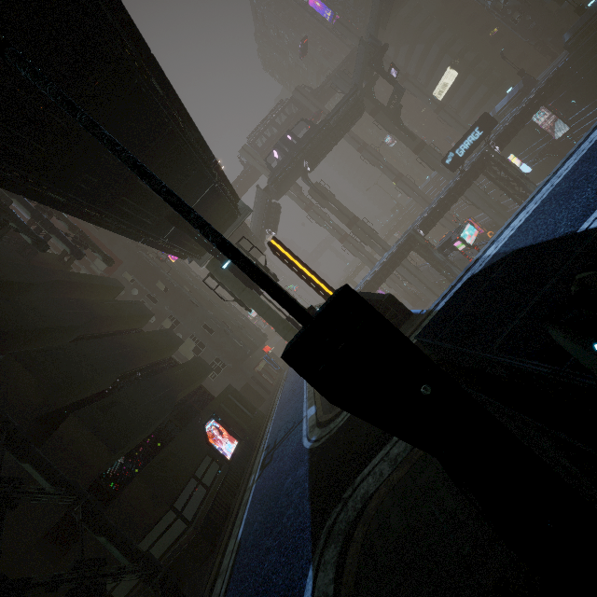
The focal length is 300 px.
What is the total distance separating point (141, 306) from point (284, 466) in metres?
16.4

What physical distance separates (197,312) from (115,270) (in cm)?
892

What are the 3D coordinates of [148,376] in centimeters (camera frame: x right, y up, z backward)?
(-880, -458, -1755)

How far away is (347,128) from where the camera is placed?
141ft

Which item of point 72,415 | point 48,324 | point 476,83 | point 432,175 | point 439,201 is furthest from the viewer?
point 432,175

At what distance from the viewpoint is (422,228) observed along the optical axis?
120 ft

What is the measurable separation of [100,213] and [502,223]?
172 feet

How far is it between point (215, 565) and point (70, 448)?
597 cm

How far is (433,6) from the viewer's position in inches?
2249

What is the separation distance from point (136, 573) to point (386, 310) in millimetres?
10746

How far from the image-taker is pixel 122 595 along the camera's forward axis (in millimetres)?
10188

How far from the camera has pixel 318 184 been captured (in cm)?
4675

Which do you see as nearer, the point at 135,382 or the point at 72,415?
the point at 72,415

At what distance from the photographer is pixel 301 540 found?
20.0ft

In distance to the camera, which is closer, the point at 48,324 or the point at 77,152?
the point at 77,152

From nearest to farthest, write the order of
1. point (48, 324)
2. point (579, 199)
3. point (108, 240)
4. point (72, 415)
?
point (579, 199), point (72, 415), point (48, 324), point (108, 240)

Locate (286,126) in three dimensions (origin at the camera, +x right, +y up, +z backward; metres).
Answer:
(-2.31, 34.11, -59.16)

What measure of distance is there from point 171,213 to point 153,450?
419 inches

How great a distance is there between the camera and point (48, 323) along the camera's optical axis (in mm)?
12734

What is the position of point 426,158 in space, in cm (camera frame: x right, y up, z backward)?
(1987, 2175, -4625)

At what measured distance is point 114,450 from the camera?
32.7 ft

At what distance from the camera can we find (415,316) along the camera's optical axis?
10.6 meters

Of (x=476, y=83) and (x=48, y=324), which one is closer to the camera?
(x=48, y=324)
